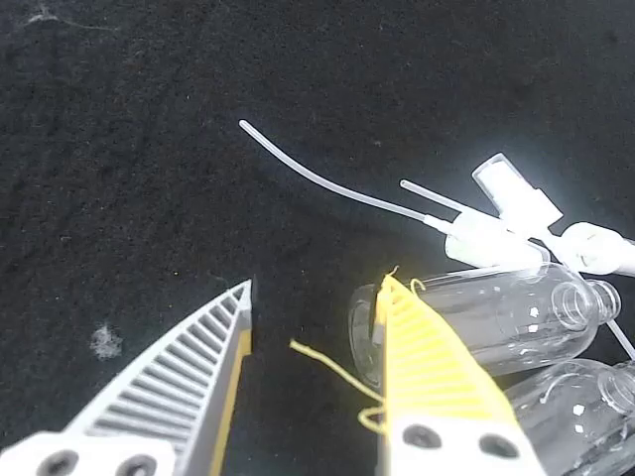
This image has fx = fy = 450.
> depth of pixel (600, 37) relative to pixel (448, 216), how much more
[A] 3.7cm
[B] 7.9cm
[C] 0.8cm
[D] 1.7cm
[B] 7.9cm
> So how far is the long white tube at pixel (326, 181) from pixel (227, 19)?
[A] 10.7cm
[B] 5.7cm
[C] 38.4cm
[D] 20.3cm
[A] 10.7cm
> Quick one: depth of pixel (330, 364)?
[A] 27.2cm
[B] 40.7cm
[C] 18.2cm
[C] 18.2cm
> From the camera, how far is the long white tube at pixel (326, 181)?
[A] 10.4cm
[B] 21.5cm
[B] 21.5cm
